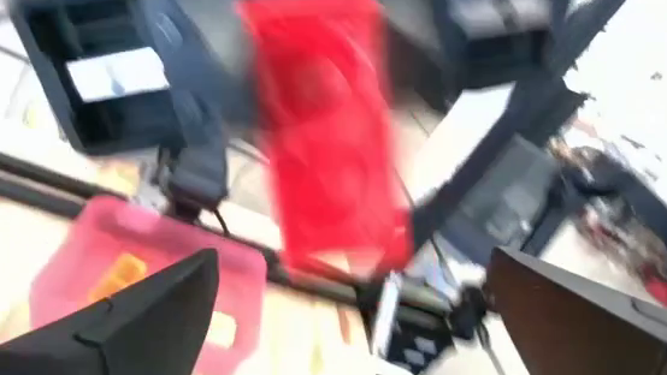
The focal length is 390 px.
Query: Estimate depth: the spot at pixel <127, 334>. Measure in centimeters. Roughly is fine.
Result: approximately 6 centimeters
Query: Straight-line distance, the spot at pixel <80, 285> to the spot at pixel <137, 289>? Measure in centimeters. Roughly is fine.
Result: approximately 49 centimeters
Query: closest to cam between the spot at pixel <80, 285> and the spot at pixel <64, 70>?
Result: the spot at pixel <64, 70>
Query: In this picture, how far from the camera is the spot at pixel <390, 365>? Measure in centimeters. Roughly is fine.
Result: approximately 54 centimeters
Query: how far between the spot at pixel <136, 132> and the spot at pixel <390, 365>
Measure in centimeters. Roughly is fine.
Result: approximately 50 centimeters
